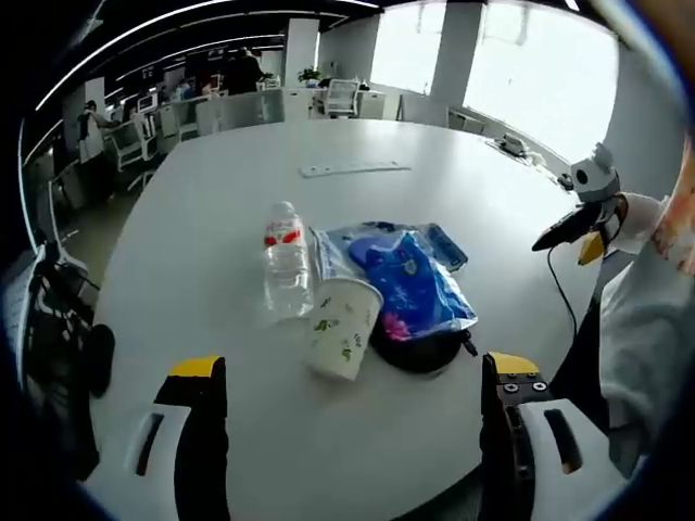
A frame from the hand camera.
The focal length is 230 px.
Q: What's the 3D distance the surface at (528, 282) to the surface at (449, 406)?
(A) 2.5 inches
(B) 5.3 inches
(C) 11.0 inches
(D) 22.8 inches
A: C
Q: What distance separates the surface at (449, 406) from the camera?
(A) 0.8 inches
(B) 3.5 inches
(C) 1.7 inches
(D) 7.3 inches
A: D
Q: Is the surface at (454, 151) in excess of 10 inches from the lens?
(A) No
(B) Yes
A: B
Q: Between the surface at (528, 282) and the surface at (349, 286), which is further from where the shot was taken?
(A) the surface at (349, 286)
(B) the surface at (528, 282)
A: B
Q: quick check: the surface at (365, 144) or the surface at (405, 83) closer to cam?
(A) the surface at (405, 83)
(B) the surface at (365, 144)
A: B
